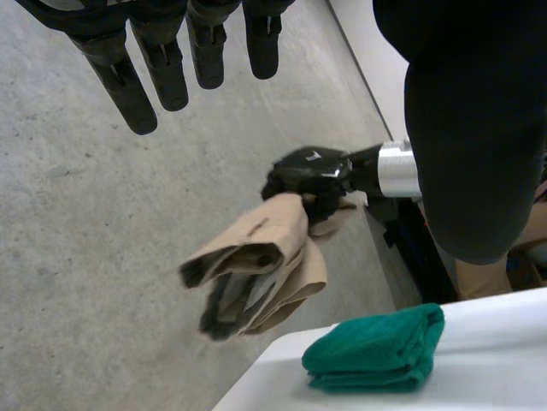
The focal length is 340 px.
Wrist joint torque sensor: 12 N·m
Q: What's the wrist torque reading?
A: The wrist torque reading is 12 N·m.
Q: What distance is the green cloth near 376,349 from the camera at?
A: 520 mm.
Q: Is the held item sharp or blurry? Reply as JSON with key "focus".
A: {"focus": "slightly blurry"}
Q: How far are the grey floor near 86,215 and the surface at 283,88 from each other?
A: 1086 mm.
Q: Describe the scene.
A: A black robotic hand holds a bundle of tan fabric above a grey floor. A folded green cloth lies on a white surface nearby, and black robot fingers reach in from the top edge.
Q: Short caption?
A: Robot hand holding tan fabric
